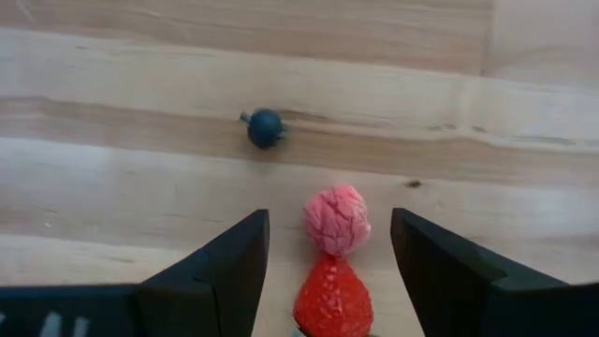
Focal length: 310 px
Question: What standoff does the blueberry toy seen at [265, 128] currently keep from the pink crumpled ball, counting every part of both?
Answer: 2.6 cm

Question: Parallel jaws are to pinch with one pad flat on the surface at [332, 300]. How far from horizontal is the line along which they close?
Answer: 53°

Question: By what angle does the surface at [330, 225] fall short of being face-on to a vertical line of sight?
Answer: 19°

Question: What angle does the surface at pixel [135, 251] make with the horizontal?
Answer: 0°

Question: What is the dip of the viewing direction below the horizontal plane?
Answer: 82°

